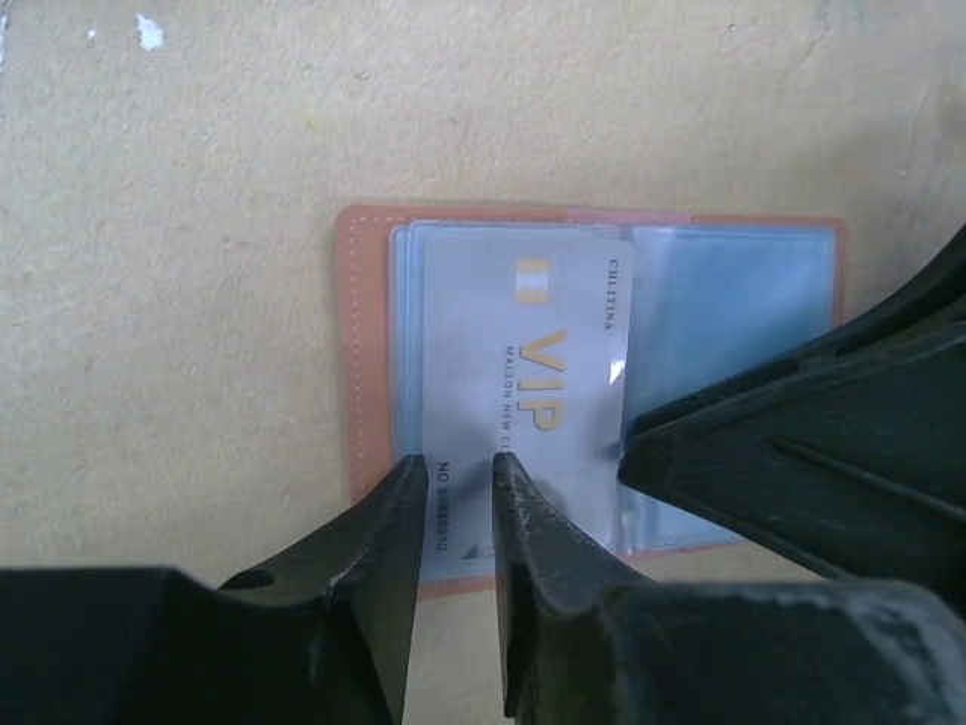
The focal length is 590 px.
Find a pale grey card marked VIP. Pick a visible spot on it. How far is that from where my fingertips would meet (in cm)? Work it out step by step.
Where the fingertips would meet: pixel (458, 466), depth ≈ 14.8 cm
Pale grey card marked VIP: pixel (529, 313), depth ≈ 15.9 cm
Ahead = object depth - fingertip depth = 15.9 - 14.8 = 1.1 cm
Right of the fingertips ≈ 1.9 cm
Down from the fingertips ≈ -3.9 cm
Total distance = √(ahead² + right² + down²) = √(1.1² + 1.9² + (-3.9)²) = 4.5 cm
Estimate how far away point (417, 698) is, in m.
0.17
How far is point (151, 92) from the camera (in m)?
0.13
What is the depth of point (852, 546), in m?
0.13
